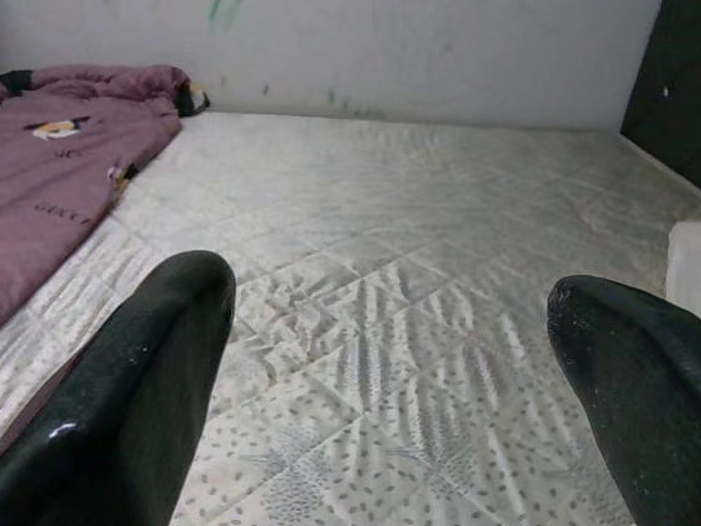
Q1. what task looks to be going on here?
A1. The gripper is open over a bed, possibly to handle or tidy the bedding, though it isn't holding anything yet.

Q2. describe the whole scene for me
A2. Two dark gripper fingers reach in from the lower left and lower right over a wrinkled, pale quilted bed surface. A mauve piece of bedding with printed lettering lies at the left, and a pale wall with green marks is behind. There's a dark panel at the upper right and part of a white object at the right edge.

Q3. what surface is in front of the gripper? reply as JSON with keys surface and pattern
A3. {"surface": "quilted mattress or bed cover", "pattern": "small grey specks on off-white"}

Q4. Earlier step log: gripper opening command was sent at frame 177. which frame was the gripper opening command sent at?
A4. The gripper opening command was sent at frame 177.

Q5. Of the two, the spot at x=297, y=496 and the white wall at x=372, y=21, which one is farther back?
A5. The white wall at x=372, y=21.

